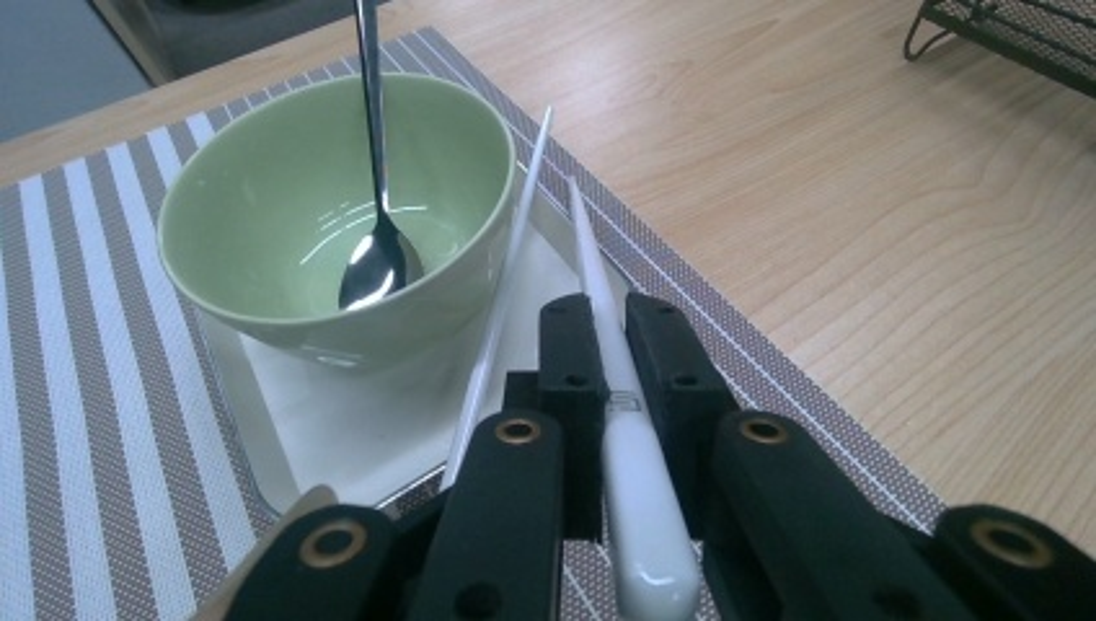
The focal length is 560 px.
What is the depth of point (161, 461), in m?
0.21
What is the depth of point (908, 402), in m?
0.21
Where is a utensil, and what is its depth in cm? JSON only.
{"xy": [386, 265], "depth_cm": 21.6}
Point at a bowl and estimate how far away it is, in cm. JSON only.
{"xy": [267, 216], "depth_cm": 22.5}
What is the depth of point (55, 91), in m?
1.18
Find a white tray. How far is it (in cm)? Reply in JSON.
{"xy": [347, 430], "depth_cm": 20.8}
